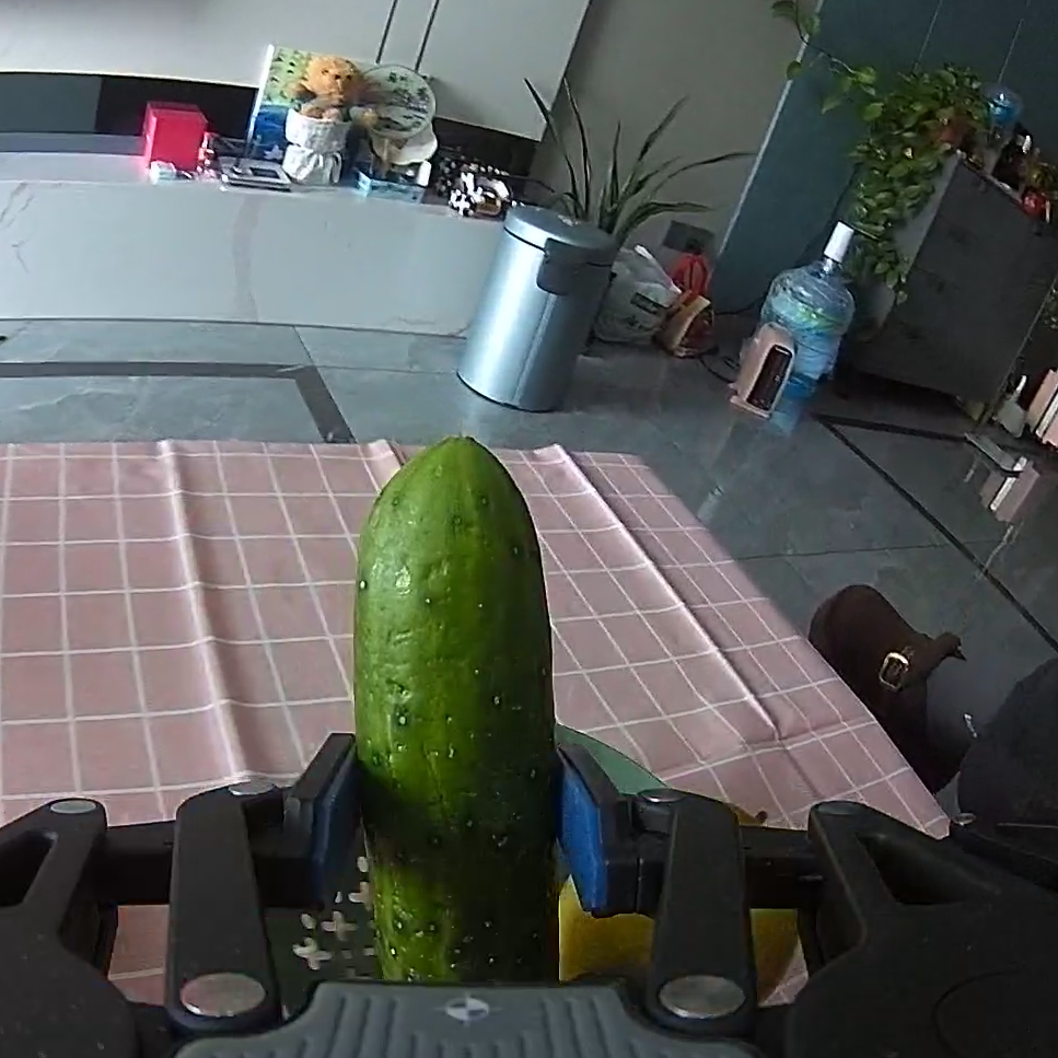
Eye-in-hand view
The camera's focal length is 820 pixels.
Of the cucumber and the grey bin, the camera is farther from the grey bin.
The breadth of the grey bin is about twenty-three centimetres.
